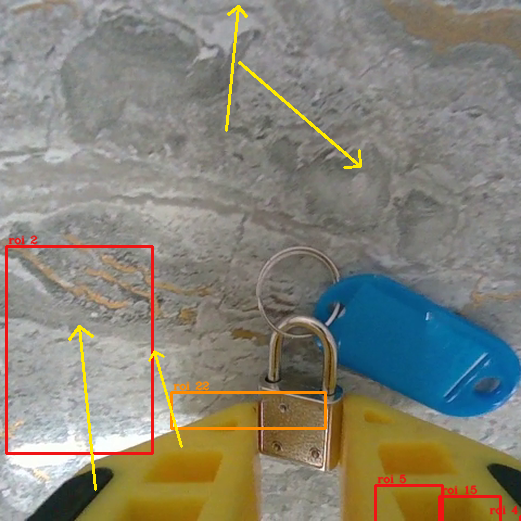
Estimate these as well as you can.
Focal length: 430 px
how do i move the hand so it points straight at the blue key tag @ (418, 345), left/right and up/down Right: 2.5 cm; up: 1.8 cm
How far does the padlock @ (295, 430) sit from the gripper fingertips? 0.4 cm
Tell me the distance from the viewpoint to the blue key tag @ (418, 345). 8.9 cm
